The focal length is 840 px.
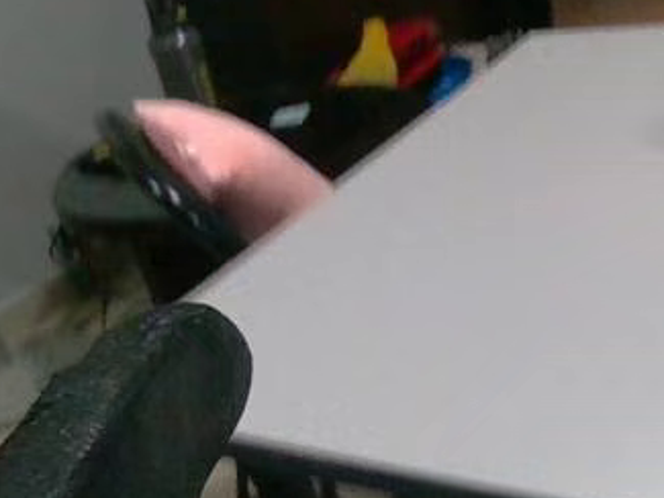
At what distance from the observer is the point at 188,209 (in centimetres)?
78.8

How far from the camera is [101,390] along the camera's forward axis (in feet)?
0.245

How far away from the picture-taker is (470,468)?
0.306 metres

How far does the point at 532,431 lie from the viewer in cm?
31.7

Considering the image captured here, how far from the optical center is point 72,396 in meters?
0.075

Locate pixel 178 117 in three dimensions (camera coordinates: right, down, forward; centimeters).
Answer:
(-16.9, -14.6, 97.8)

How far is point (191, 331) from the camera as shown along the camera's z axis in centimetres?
9.0

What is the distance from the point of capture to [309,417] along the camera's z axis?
36.3 centimetres

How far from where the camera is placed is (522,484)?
0.290m

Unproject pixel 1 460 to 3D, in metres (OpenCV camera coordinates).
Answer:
(-0.026, 0.017, 0.069)

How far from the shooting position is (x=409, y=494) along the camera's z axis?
1.038ft
